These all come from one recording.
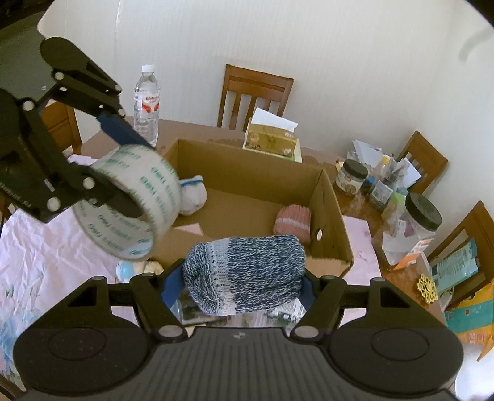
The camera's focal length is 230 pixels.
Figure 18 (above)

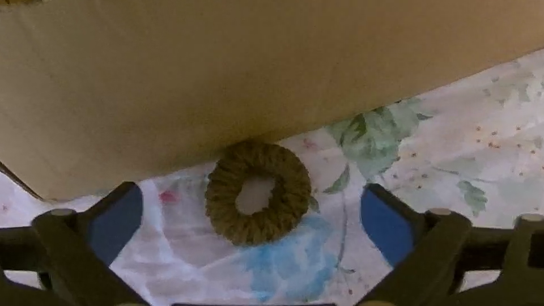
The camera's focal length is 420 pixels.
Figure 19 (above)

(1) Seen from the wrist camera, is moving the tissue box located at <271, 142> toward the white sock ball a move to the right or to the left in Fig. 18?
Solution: left
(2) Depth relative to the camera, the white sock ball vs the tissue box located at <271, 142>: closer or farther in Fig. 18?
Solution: closer
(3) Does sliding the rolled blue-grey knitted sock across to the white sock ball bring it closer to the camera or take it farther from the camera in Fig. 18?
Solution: farther
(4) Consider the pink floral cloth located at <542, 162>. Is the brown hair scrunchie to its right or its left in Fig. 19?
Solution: left
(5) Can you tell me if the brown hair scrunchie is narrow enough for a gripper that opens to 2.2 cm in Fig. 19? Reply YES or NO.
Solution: NO
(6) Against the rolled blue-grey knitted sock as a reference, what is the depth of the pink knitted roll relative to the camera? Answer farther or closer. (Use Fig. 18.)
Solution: farther
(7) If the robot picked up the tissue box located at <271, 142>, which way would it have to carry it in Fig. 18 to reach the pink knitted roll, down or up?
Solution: down
